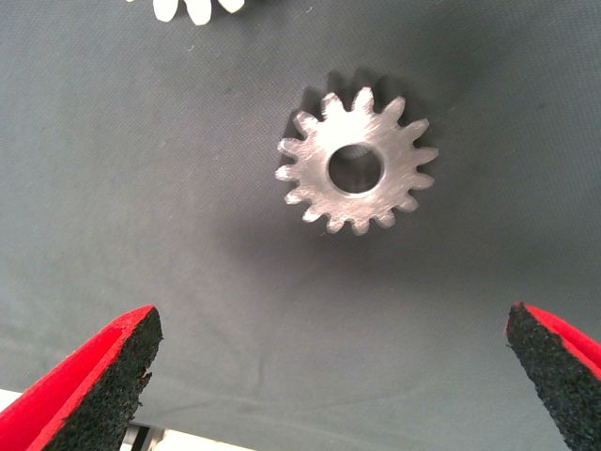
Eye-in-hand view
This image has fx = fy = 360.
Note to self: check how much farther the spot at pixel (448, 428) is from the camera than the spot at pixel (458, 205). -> 8 cm
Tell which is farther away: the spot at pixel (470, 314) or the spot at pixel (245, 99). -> The spot at pixel (470, 314)
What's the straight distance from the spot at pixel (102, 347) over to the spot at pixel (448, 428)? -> 21 cm
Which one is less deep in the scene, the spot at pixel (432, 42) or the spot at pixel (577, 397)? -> The spot at pixel (577, 397)
